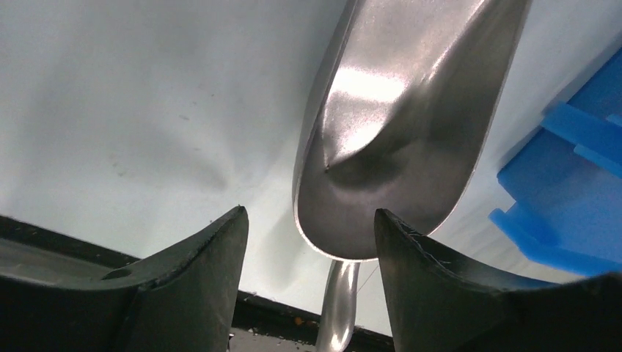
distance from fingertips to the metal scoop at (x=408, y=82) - 8 centimetres.
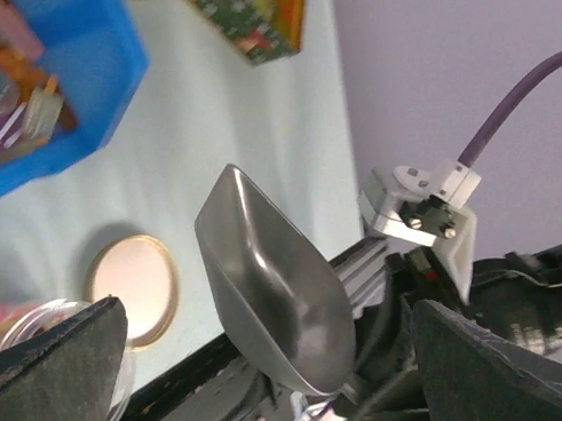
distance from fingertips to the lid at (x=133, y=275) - 25 centimetres.
